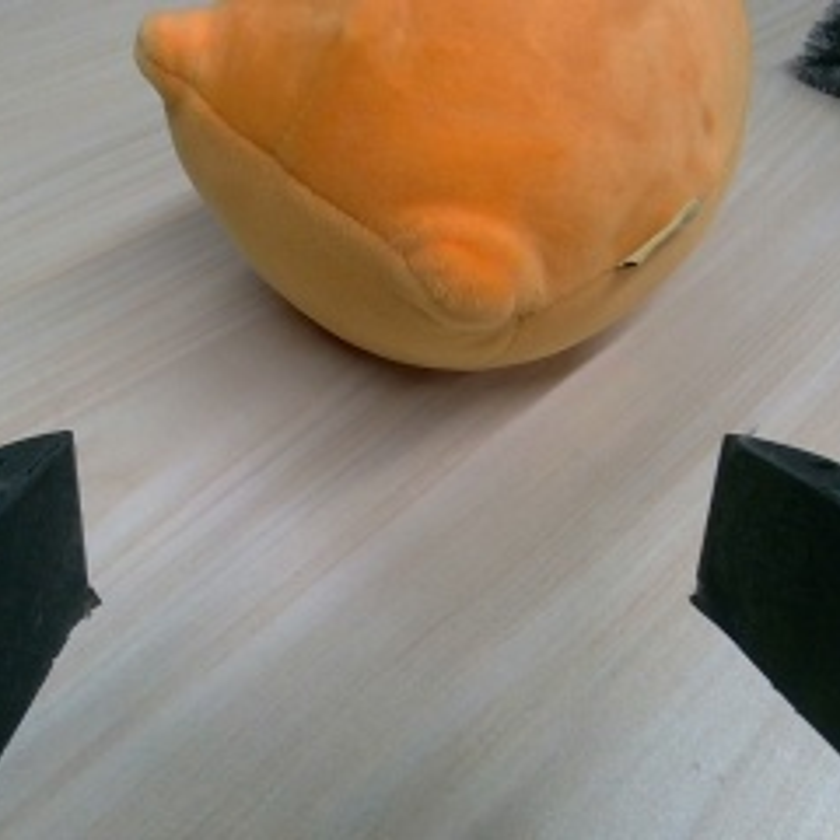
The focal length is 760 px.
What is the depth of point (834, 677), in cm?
7.7
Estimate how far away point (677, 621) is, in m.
0.16
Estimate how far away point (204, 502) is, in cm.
18.1
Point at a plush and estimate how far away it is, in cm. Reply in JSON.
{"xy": [460, 159], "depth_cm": 14.0}
